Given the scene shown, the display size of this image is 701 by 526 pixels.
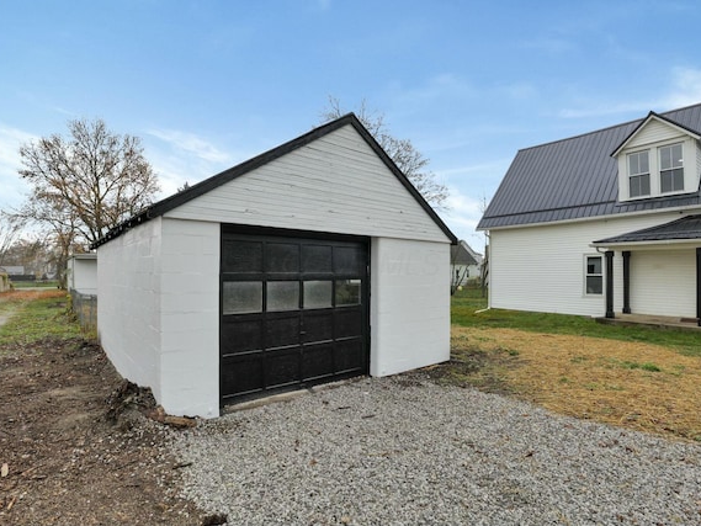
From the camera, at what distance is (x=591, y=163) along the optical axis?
14.3 m

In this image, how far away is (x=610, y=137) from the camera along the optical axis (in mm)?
14342

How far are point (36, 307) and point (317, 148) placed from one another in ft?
70.9

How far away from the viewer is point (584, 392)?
5525 millimetres

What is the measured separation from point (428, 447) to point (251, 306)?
2.81m

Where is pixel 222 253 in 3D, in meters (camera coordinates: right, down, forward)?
(-1.65, -0.13, 4.82)

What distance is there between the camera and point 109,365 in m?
7.46

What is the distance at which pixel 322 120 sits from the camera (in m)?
21.4

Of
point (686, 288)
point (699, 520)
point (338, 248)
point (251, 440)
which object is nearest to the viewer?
point (699, 520)

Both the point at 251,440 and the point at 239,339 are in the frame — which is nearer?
the point at 251,440

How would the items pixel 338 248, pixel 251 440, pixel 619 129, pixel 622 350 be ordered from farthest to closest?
1. pixel 619 129
2. pixel 622 350
3. pixel 338 248
4. pixel 251 440

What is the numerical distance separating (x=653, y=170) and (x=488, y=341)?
27.9 ft

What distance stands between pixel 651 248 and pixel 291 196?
11.8 metres

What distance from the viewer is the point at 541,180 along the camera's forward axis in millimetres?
15553

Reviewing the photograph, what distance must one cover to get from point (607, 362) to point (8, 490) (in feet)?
29.3

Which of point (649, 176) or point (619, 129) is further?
point (619, 129)

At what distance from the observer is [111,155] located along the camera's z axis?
82.1ft

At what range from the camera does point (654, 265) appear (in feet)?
38.9

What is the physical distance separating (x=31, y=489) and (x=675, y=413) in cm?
689

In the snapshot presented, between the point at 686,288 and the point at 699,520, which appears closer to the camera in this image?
the point at 699,520

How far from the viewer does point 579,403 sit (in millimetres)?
5066

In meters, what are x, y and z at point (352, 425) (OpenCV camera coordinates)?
(0.03, 1.92, 4.36)

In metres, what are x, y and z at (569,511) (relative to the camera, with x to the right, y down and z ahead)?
(1.61, 1.83, 2.68)
